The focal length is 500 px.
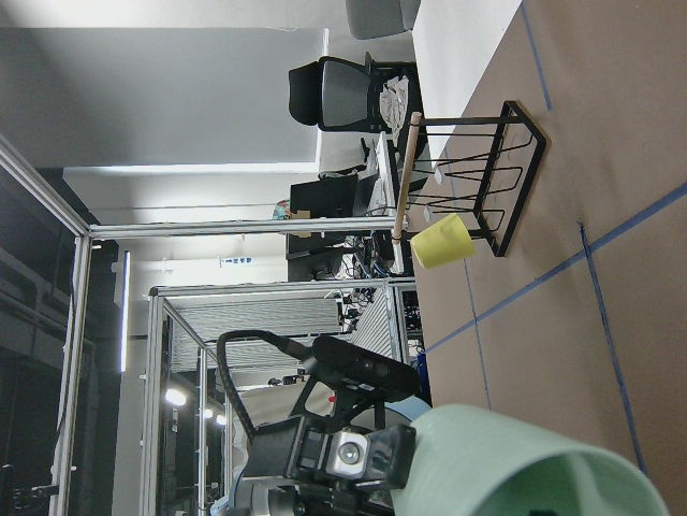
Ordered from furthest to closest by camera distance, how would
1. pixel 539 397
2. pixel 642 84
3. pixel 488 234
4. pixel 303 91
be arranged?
pixel 303 91 > pixel 488 234 > pixel 539 397 > pixel 642 84

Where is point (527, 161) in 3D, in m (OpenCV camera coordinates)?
(0.274, -0.142, 0.746)

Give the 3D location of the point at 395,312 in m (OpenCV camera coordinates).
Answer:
(0.210, 0.232, 2.058)

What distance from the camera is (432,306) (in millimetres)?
1295

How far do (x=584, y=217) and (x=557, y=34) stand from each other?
0.818 feet

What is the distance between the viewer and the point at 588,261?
0.62 m

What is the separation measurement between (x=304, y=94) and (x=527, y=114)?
9.057 ft

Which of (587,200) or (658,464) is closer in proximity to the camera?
(658,464)

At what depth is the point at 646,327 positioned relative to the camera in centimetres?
52.0

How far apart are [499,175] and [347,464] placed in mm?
678

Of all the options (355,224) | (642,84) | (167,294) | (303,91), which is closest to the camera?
(642,84)

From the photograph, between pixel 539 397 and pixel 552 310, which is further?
pixel 539 397

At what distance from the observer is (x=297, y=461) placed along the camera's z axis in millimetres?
282

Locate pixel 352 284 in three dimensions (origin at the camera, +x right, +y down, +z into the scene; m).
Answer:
(0.032, 0.117, 2.080)

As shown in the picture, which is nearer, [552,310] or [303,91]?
[552,310]

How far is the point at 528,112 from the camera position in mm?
747

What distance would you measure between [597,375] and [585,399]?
4.5cm

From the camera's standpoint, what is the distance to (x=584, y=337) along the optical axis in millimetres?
632

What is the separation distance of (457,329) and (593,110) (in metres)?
0.62

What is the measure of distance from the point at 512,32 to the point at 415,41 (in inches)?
38.76

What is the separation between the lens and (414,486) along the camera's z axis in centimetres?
25.1

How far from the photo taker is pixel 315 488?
0.29 metres

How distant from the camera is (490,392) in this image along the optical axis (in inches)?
37.20
